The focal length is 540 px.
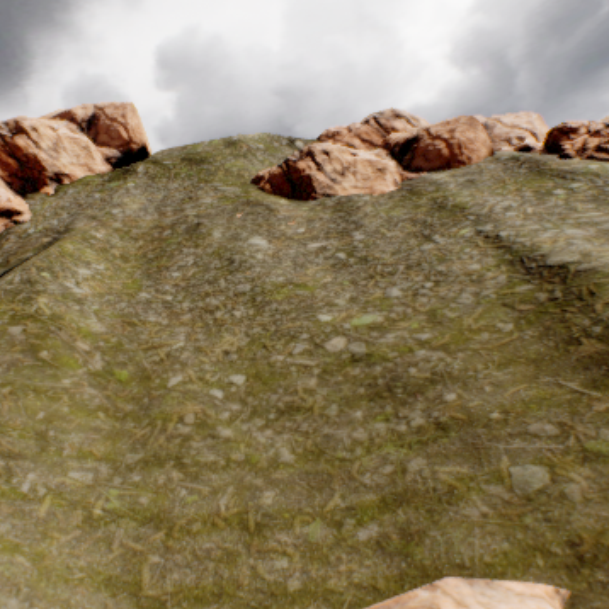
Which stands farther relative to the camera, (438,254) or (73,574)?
(438,254)

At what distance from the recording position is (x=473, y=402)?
75.6 feet

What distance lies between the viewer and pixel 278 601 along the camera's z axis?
54.5ft

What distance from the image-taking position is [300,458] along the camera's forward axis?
22674mm

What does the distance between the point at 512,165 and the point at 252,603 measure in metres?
44.9

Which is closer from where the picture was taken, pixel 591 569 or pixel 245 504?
pixel 591 569

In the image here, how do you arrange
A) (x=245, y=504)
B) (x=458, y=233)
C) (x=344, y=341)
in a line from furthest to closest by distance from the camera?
(x=458, y=233)
(x=344, y=341)
(x=245, y=504)

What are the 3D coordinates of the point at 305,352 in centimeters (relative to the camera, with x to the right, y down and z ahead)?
(-9, 258, 3005)

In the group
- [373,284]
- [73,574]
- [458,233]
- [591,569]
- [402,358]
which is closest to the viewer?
[591,569]

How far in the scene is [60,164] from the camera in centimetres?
7011

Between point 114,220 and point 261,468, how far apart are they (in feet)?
135

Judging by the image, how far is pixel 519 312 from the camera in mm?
28450

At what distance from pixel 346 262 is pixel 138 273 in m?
16.6

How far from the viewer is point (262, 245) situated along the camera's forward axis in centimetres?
4482

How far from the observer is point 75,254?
43267mm

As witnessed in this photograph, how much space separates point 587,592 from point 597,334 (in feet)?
41.3

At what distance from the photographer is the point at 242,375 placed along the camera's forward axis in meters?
29.3

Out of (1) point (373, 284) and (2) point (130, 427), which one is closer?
(2) point (130, 427)

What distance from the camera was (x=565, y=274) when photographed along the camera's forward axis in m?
29.4

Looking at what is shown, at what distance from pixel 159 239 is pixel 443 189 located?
26.3 meters

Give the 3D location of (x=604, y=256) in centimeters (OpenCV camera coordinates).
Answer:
(1531, -260, 2971)

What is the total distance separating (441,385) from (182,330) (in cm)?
1689

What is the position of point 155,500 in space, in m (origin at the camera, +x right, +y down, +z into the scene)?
(-5.88, 7.61, 21.13)
